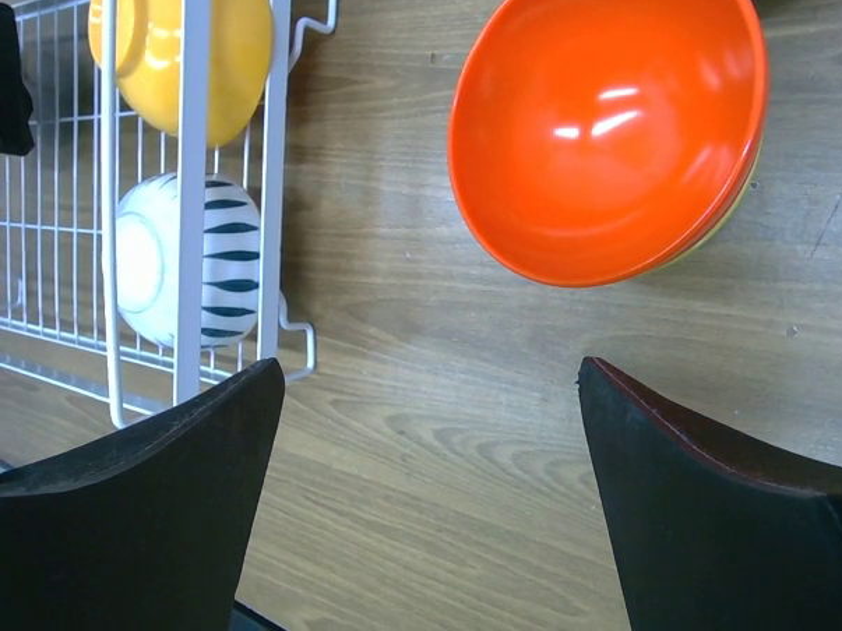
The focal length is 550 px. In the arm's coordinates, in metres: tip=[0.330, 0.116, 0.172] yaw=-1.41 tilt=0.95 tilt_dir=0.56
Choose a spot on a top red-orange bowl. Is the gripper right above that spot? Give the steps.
Top red-orange bowl: at (606, 120)
Where the gripper would land: (583, 327)
Error right in the picture ≈ 0.032 m
Error up in the picture ≈ 0.082 m
Picture right, in the arm's axes = (cos(yaw), sin(yaw)) = (cos(-1.41), sin(-1.41)) = (0.160, -0.987)
Picture up, in the arm's axes = (-sin(yaw), cos(yaw)) = (0.987, 0.160)
Move = error right × picture right + error up × picture up = 0.032 × (0.160, -0.987) + 0.082 × (0.987, 0.160) = (0.086, -0.018) m
Target = tip + move = (0.330, 0.116) + (0.086, -0.018) = (0.416, 0.098) m
Distance to move = √(0.086² + (-0.018)²) = 0.088 m
Lined up (within 0.02 m)? 0.088 ≥ 0.02, so no
